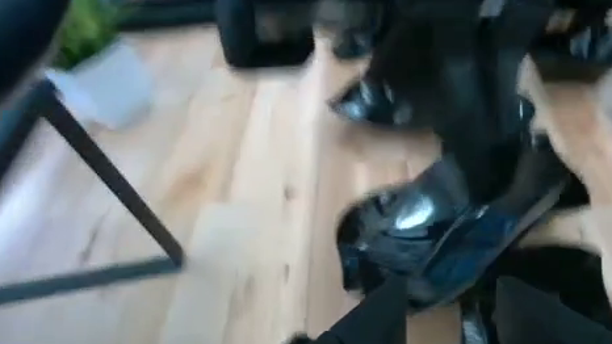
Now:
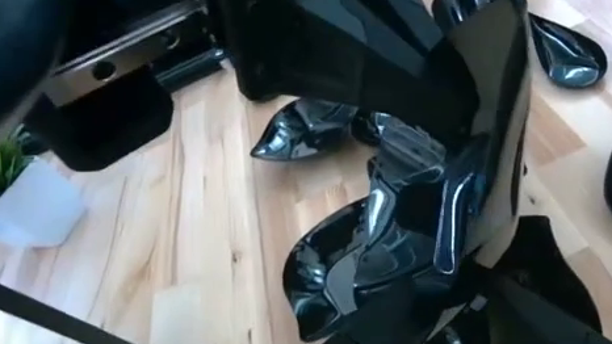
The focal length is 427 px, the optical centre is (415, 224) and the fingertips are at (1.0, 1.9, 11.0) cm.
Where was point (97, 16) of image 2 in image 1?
out of view
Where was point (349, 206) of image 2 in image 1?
[409, 185]
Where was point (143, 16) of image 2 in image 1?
out of view
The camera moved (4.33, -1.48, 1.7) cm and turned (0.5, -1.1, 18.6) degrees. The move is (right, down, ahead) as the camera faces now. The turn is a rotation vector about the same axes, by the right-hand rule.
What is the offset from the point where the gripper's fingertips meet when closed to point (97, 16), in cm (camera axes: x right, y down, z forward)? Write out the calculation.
Match in image 1: out of view, so can't triangulate
Depth: about 11.8 cm
Right of the camera: about -8.9 cm
Down from the camera: about -5.9 cm
From the fingertips = (right, down, depth) - fingertips = (-8.9, -5.9, 11.8) - (1.0, 1.9, 11.0) = (-9.9, -7.8, 0.8) cm
Between the fingers? no
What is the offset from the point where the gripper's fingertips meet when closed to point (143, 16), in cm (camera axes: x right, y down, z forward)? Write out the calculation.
Match in image 1: out of view, so can't triangulate
Depth: about 12.3 cm
Right of the camera = (x - centre x) * depth / focal length = (143 - 415) * 12.3 / 427 = -7.8 cm
Down from the camera = (y - centre y) * depth / focal length = (16 - 224) * 12.3 / 427 = -6.0 cm
From the fingertips = (right, down, depth) - fingertips = (-7.8, -6.0, 12.3) - (1.0, 1.9, 11.0) = (-8.8, -7.9, 1.3) cm
Between the fingers? no
